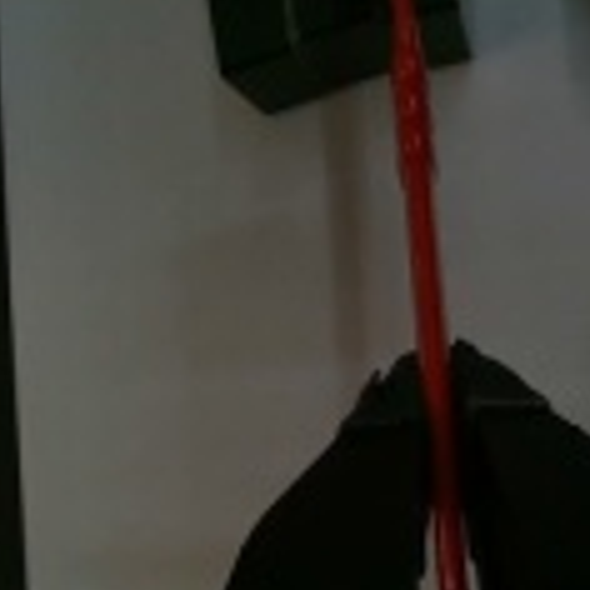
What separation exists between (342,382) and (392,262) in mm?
31

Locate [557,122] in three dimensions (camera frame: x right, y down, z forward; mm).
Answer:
(76, -37, 218)

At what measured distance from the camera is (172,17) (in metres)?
0.260

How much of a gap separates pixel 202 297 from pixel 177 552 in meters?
0.060

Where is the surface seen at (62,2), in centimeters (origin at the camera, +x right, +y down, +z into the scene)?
(-7.6, -7.3, 27.3)

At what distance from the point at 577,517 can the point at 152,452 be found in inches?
7.41

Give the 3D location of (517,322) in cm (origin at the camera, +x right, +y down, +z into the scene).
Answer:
(6.4, 0.6, 21.9)

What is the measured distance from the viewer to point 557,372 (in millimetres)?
214

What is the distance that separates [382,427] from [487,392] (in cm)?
1.7

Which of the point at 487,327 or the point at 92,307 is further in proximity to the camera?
the point at 92,307

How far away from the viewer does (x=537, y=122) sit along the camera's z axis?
22.0 centimetres

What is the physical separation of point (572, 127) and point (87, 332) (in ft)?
0.522

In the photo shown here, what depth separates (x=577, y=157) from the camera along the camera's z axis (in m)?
0.216

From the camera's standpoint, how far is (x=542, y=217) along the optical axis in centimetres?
21.8

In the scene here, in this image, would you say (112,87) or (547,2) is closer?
(547,2)

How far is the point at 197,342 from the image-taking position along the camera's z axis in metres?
0.250

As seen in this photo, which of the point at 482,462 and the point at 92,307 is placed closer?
the point at 482,462

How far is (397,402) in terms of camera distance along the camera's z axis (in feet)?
0.373

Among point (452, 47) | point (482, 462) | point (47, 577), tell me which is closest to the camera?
point (482, 462)

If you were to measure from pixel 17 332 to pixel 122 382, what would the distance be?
0.132 feet

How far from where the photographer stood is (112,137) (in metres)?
0.264

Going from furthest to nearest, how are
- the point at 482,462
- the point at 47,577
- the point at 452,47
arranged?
the point at 47,577 > the point at 452,47 > the point at 482,462

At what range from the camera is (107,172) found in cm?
26.4
